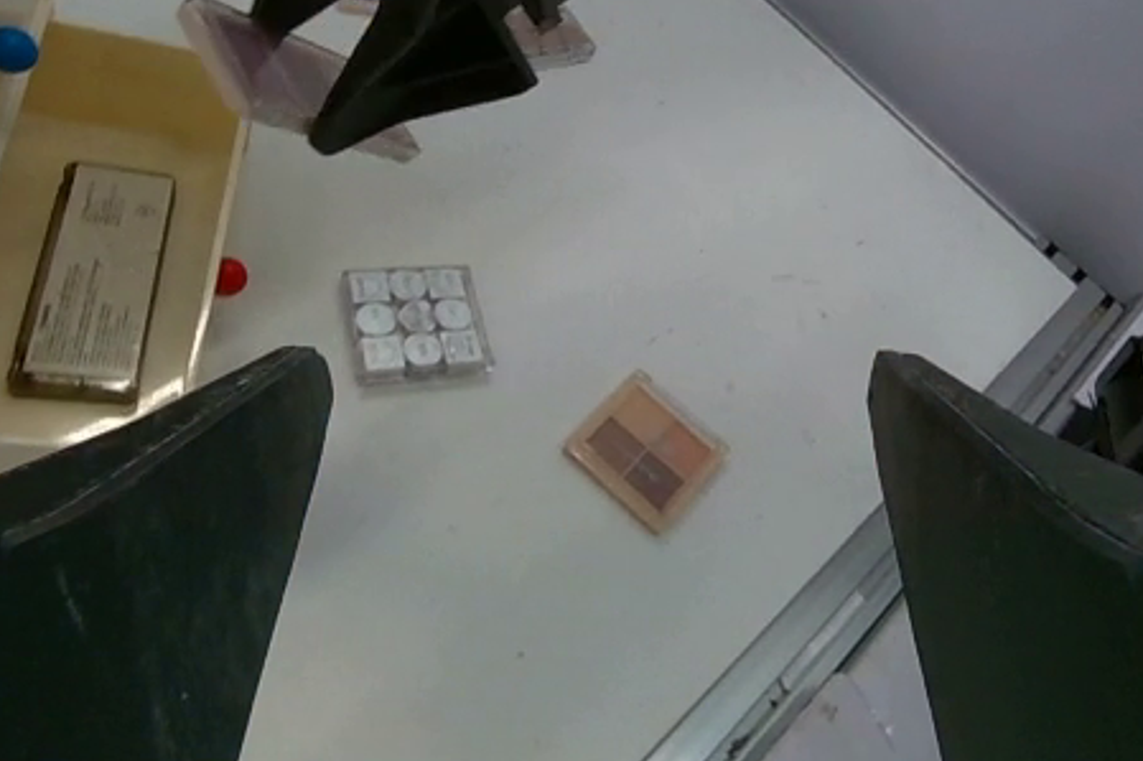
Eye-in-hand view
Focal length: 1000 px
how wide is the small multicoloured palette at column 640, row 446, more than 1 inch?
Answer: Yes
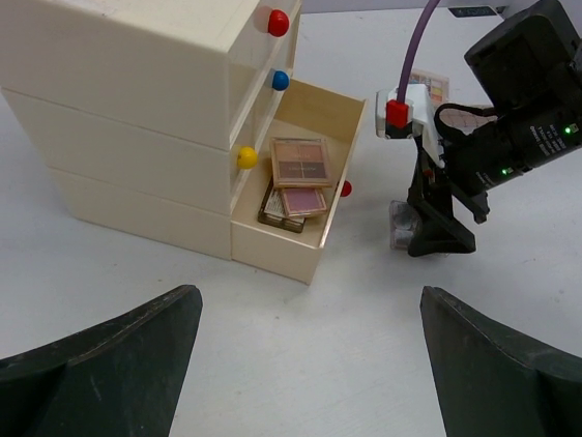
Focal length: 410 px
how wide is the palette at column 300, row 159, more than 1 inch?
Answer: Yes
